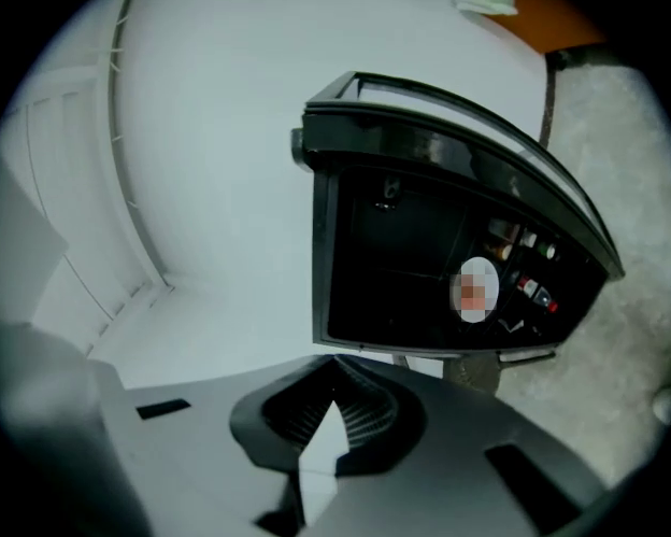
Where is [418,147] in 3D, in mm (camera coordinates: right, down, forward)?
(74, -108, 116)

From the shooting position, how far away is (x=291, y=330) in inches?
39.91

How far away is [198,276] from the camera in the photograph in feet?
3.668

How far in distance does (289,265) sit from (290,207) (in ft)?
1.131

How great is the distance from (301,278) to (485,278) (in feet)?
2.897

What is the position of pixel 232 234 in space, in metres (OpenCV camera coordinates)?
(-0.605, -0.205, 0.857)

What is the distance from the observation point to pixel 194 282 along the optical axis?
116.1 cm

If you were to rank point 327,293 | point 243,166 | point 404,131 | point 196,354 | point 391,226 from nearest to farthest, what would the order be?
point 404,131 → point 327,293 → point 391,226 → point 243,166 → point 196,354

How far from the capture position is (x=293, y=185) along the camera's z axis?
681 mm

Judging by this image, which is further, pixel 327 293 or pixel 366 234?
pixel 366 234

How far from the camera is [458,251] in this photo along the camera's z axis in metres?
0.460

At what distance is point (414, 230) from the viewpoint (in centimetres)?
47.1

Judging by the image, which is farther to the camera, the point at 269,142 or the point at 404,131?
the point at 269,142

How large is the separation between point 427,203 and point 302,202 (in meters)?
0.531

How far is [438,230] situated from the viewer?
0.453m

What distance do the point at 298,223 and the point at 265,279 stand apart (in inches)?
18.70

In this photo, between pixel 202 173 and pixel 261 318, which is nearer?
pixel 202 173

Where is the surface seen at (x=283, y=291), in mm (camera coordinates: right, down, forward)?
(-352, 153, 1063)

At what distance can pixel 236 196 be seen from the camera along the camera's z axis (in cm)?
72.7

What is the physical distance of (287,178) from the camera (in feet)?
2.176

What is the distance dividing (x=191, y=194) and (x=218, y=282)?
0.677 metres

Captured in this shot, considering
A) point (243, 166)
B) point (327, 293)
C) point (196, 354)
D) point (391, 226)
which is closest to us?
point (327, 293)

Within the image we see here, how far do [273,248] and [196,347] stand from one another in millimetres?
882
